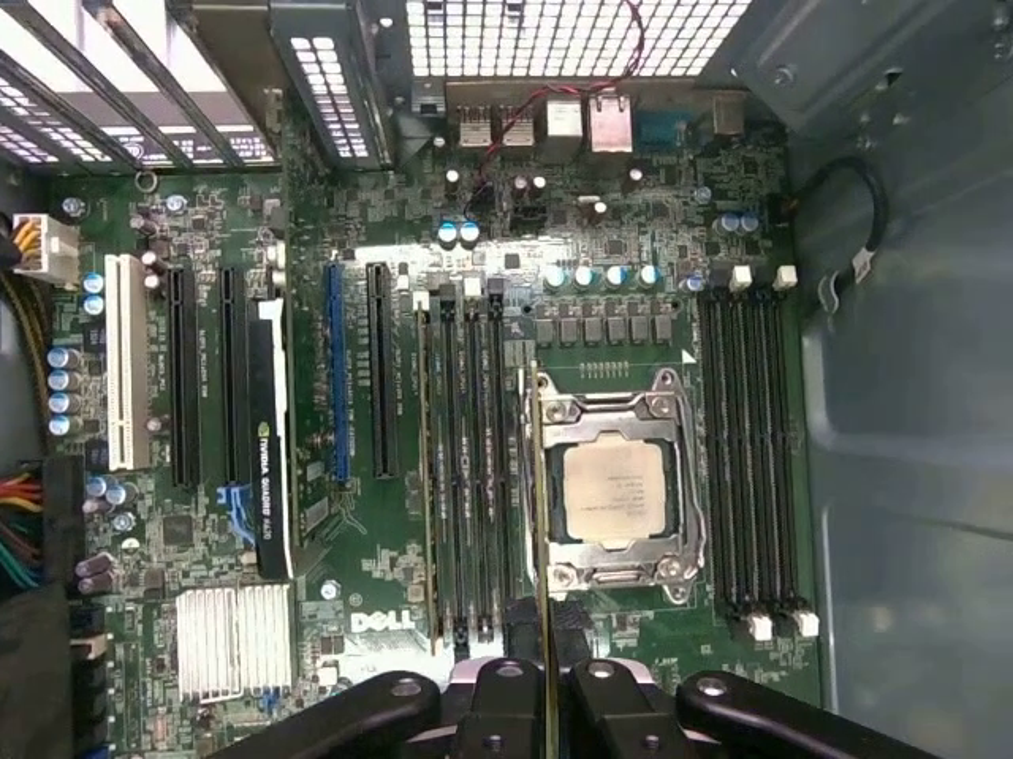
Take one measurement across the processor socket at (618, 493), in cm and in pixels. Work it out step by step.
True size: about 8.3 cm
Endpoints: (609, 392), (628, 586)
Size in the image = sqrt((628 - 609)^2 + (586 - 392)^2) = 195 px
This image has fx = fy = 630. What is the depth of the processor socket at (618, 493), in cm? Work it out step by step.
Depth = focal length * true size / size in the image = 630 * 8.3 / 195 = 26.8 cm
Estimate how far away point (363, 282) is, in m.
0.268
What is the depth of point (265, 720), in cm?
25.7
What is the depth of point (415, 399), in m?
0.267
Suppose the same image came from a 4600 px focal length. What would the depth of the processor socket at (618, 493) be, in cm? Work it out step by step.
Depth = focal length * true size / size in the image = 4600 * 8.3 / 195 = 195.8 cm
